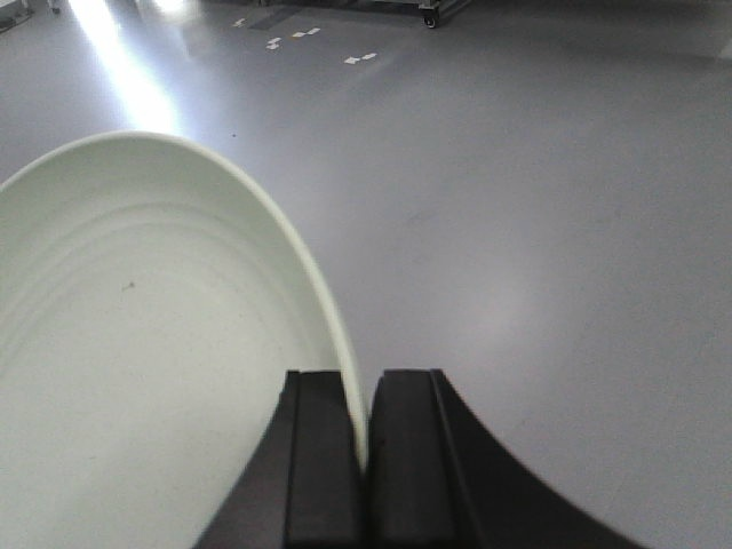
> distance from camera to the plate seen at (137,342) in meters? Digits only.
0.18
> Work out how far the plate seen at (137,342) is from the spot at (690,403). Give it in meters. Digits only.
1.17
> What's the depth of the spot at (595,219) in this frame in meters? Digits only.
1.50
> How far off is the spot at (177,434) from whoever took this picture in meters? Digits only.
0.16
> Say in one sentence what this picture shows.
A pale, round plate is held up close between dark gripper fingers above a smooth, shiny grey floor, with a caster wheel and some small markings in the background.
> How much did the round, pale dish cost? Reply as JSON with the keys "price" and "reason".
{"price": null, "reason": "The photo doesn't show what the dish cost, so I can't tell."}
